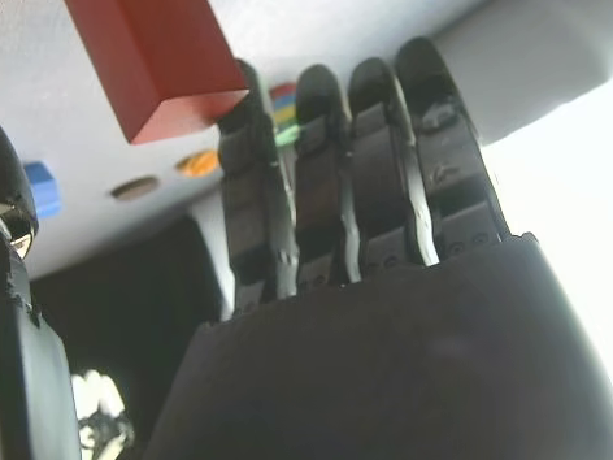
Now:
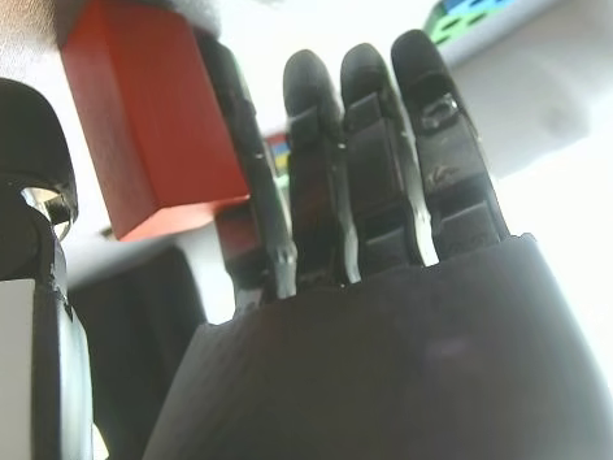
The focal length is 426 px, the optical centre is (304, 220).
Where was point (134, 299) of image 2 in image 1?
[150, 268]
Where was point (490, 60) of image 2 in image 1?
[502, 7]
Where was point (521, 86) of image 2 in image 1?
[534, 33]
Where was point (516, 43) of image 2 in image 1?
out of view
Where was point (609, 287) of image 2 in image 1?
out of view
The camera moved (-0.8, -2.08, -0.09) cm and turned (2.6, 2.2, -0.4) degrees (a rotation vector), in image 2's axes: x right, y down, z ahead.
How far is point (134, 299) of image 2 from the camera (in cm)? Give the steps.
Match in image 1: (150, 268)
Lens distortion: small
Corrected for the turn = (150, 268) rotated by (-2.6, -2.2, 0.4) degrees = (130, 287)
Disparity in y = 287 - 299 = -12 px
Pixels from centre = 287 - 220 = 67 px
Depth = (focal length · move down - pixels from centre · move ahead) / disparity = (426 · (-2.08) - 67 · (-0.09)) / (-12) = (-886.08 - (-6.03)) / (-12) = -880.05 / (-12) = 73.3 cm
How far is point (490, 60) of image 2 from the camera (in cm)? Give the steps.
Match in image 1: (502, 7)
Lens distortion: small
Corrected for the turn = (502, 7) rotated by (-2.6, -2.2, 0.4) degrees = (480, 35)
Disparity in y = 35 - 60 = -25 px
Pixels from centre = 35 - 220 = -185 px
Depth = (focal length · move down - pixels from centre · move ahead) / disparity = (426 · (-2.08) - (-185) · (-0.09)) / (-25) = (-886.08 - 16.65) / (-25) = -902.73 / (-25) = 36.1 cm
